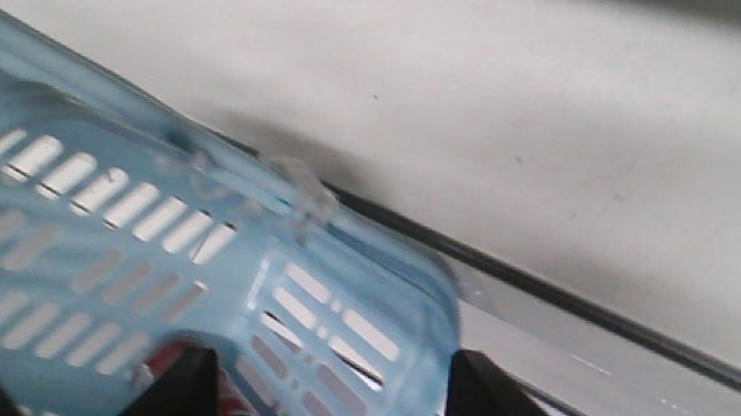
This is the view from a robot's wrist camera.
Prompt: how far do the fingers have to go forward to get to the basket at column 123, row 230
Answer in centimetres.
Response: It's 19.9 cm.

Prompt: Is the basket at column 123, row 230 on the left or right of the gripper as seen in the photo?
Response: From what I can see, left.

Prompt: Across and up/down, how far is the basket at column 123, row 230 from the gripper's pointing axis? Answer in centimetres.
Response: It's 10.1 cm to the left and 4.3 cm down.

